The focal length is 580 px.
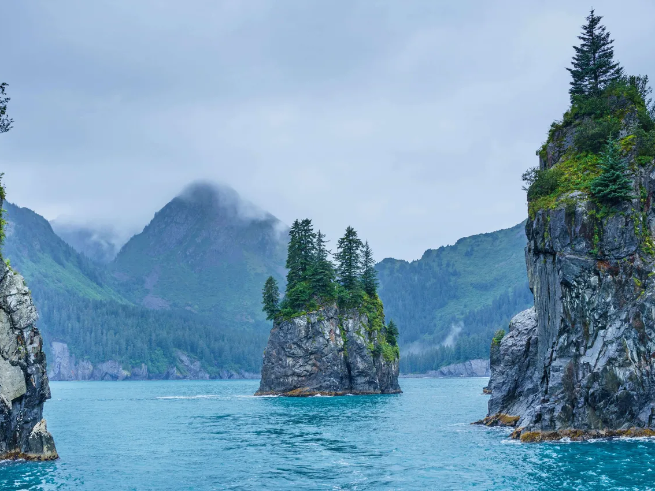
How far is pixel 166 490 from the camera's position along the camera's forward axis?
3447 cm

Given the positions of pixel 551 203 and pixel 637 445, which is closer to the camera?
pixel 637 445

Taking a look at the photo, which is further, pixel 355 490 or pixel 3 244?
pixel 3 244

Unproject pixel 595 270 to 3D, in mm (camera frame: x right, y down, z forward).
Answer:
(22781, 2092, 49313)

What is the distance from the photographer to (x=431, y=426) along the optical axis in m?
64.8

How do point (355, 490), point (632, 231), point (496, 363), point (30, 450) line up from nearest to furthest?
point (355, 490) → point (30, 450) → point (632, 231) → point (496, 363)

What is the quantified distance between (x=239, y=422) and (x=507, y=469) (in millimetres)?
39745

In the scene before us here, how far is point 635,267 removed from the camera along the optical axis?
4840cm

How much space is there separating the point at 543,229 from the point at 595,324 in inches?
384

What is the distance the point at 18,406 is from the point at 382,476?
25.3m

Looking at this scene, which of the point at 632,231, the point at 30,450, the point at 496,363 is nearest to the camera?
the point at 30,450

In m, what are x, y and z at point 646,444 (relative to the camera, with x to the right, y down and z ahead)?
(24.08, 15.03, 43.76)

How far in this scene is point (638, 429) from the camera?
4636cm

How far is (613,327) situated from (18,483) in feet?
147

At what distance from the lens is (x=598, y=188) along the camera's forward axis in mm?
49818

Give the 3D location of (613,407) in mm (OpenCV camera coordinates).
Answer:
(23084, 13109, 46847)

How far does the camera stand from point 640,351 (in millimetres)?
47025

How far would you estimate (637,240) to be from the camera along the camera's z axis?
48814mm

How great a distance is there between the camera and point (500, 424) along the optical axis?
200ft

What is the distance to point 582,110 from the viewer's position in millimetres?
60193

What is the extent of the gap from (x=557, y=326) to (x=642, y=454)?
1285cm

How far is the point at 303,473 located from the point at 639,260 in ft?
107

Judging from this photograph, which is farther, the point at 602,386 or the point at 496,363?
the point at 496,363
